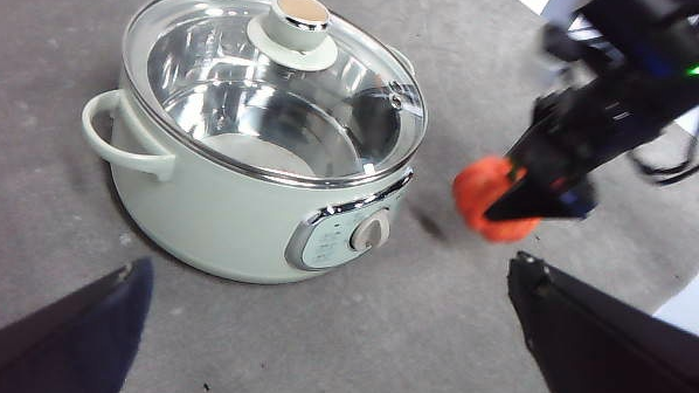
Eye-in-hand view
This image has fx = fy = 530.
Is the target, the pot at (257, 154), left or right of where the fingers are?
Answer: That's left.
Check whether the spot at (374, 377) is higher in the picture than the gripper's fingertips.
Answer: No.
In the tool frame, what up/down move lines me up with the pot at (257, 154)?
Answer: It's 10.5 cm down in the gripper's frame.
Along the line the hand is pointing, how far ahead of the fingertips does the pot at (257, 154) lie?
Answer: Around 38.5 cm forward.
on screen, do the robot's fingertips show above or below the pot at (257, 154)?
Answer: The robot's fingertips appear below the pot at (257, 154) in the image.
